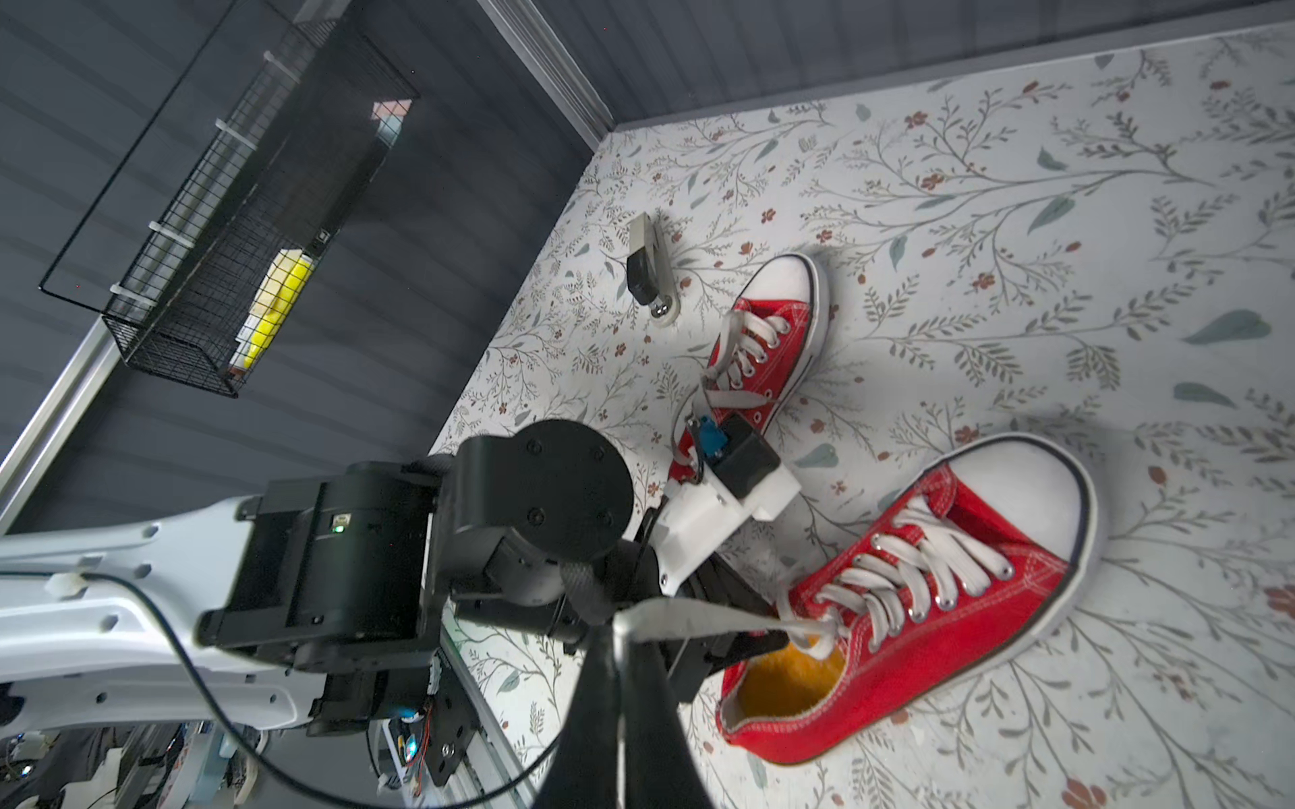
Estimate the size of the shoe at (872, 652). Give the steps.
Physical size ≈ 23.1 cm
Edges: (756, 754), (1083, 468)
Size in pixels = √((1083 − 756)² + (754 − 468)²) = 434 px
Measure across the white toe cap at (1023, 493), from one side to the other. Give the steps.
Physical size ≈ 4.2 cm
Edges: (1004, 518), (1054, 454)
Size in pixels = √((1054 − 1004)² + (518 − 454)²) = 81 px
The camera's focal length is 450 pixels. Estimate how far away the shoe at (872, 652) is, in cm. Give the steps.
Depth = focal length × physical size / size in pixels = 450 × 23.1 / 434 = 24.0 cm
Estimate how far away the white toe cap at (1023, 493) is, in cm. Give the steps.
Depth = focal length × physical size / size in pixels = 450 × 4.2 / 81 = 23.3 cm
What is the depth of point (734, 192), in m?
0.532
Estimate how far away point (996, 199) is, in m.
0.352
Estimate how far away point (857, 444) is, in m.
0.344
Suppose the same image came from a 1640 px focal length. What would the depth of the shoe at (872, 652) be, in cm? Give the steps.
Depth = focal length × physical size / size in pixels = 1640 × 23.1 / 434 = 87.3 cm
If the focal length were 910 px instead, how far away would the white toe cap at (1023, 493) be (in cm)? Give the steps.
Depth = focal length × physical size / size in pixels = 910 × 4.2 / 81 = 47.2 cm
